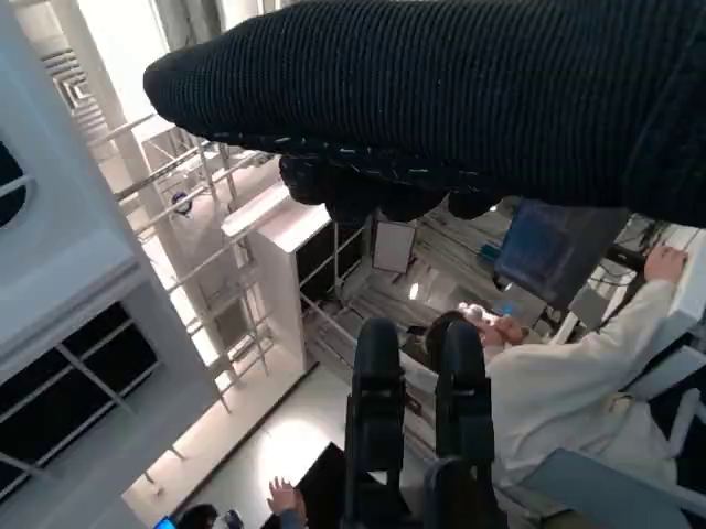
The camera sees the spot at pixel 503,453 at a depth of 0.920 m.
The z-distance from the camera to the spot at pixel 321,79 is 0.068 m.
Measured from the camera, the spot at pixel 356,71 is 0.065 m away.
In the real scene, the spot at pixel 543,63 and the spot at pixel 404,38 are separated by 0.019 m, point to point.
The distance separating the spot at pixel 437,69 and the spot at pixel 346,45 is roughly 0.014 m.
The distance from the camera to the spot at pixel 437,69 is 0.061 m.
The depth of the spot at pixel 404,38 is 0.063 m.
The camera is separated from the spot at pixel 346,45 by 0.065 m.
